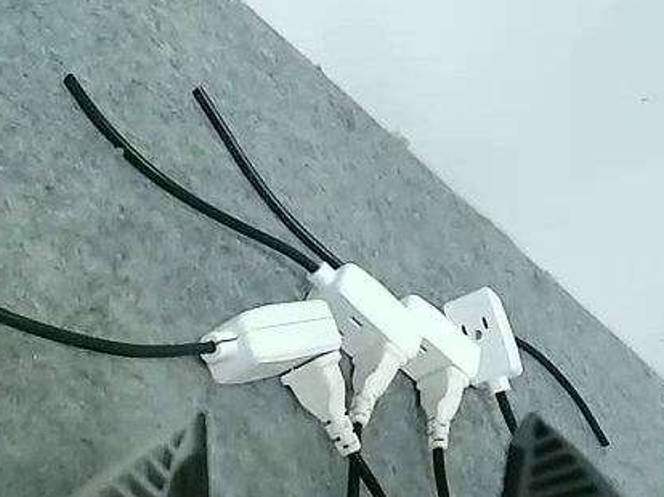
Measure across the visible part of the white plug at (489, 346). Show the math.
Real size ≈ 5.6 cm
Endpoints: (467, 293), (506, 388)
Size in pixels = sqrt((506 - 467)^2 + (388 - 293)^2) = 103 px
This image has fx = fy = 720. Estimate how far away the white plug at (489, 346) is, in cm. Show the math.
Depth = focal length * real size / size in pixels = 720 * 5.6 / 103 = 39.1 cm
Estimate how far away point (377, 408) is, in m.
0.327
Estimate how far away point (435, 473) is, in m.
0.323
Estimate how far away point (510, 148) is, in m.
0.495
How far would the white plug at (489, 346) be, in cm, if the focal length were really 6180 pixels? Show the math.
Depth = focal length * real size / size in pixels = 6180 * 5.6 / 103 = 336.0 cm
